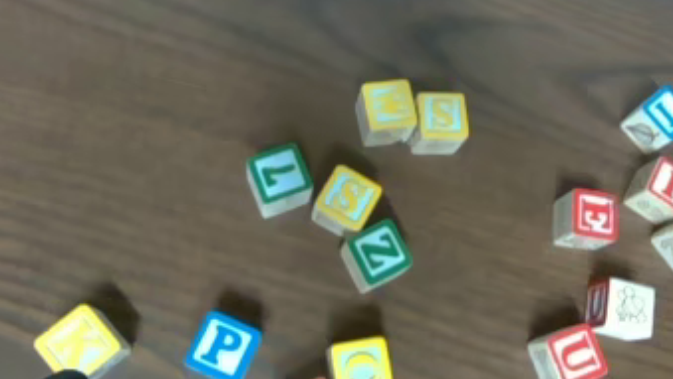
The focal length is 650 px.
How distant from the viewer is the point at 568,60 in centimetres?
45.0

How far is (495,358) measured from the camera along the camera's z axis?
383 millimetres

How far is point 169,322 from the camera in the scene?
37.0cm

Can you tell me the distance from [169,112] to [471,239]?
0.20 meters

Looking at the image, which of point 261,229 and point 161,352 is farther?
point 261,229

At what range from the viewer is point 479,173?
41.7 centimetres

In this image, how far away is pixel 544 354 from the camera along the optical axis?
0.36 m

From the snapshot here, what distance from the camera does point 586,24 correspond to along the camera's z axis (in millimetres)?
461

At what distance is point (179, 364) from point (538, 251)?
0.23 meters

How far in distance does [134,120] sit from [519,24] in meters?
0.27

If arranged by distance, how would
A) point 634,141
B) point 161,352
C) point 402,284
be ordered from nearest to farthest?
point 161,352, point 402,284, point 634,141

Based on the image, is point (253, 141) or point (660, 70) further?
point (660, 70)

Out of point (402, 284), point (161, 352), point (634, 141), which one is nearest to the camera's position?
point (161, 352)

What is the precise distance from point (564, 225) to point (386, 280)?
0.12m

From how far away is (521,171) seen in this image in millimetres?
420

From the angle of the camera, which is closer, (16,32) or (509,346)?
(509,346)

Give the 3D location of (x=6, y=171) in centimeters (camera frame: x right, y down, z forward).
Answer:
(-18.6, -1.0, 38.5)

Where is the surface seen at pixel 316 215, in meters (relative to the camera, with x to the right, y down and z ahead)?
(-0.011, 0.015, 0.379)

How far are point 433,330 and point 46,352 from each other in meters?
0.21

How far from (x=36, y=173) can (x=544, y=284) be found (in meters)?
0.31

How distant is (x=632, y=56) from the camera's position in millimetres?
458

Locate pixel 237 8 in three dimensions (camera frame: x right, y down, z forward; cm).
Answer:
(-6.4, -11.9, 43.2)

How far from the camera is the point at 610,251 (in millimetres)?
410
